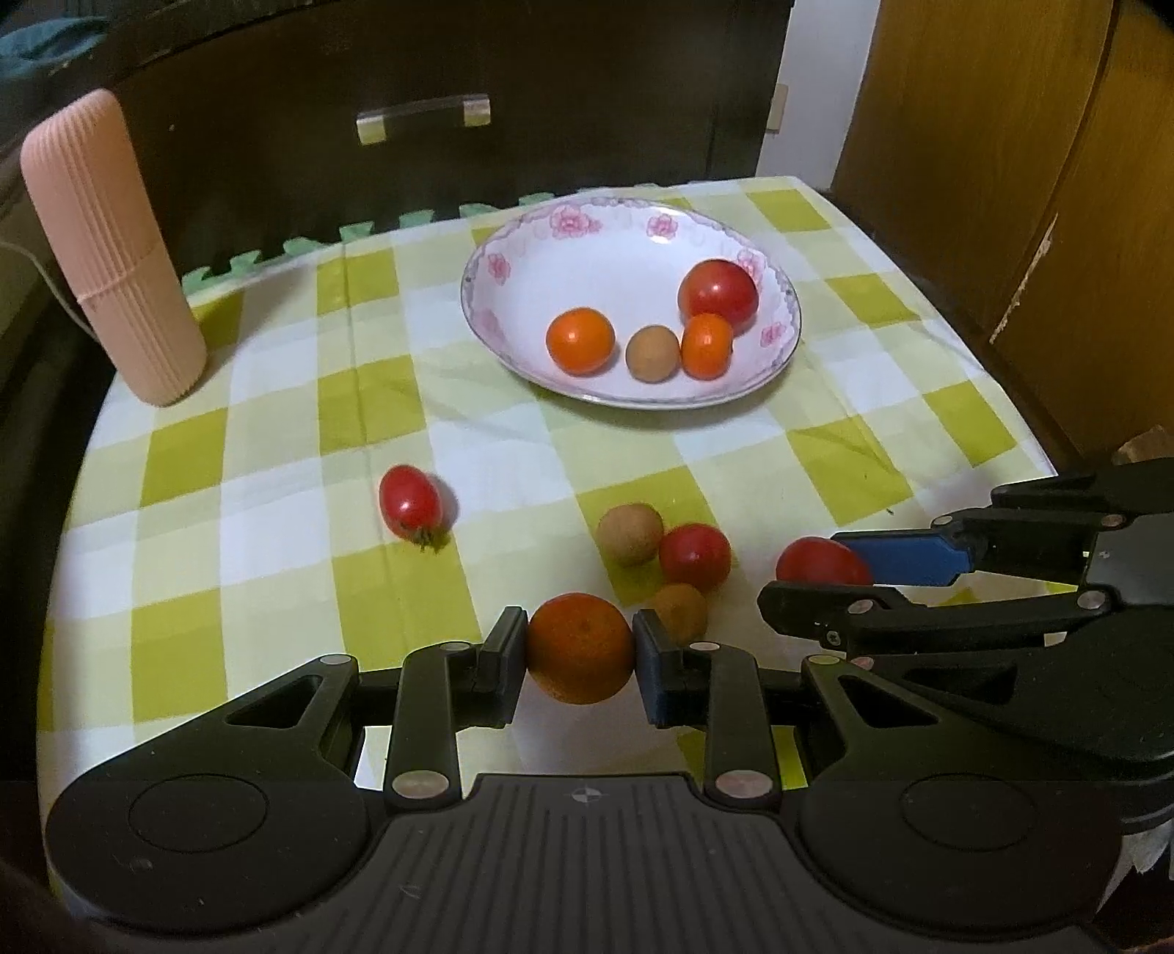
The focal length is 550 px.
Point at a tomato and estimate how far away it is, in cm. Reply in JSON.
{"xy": [695, 551], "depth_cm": 21.1}
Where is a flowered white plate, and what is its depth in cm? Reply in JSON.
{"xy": [617, 256], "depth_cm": 32.8}
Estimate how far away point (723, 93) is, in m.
0.337
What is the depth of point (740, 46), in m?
0.302
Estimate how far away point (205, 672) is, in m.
0.183
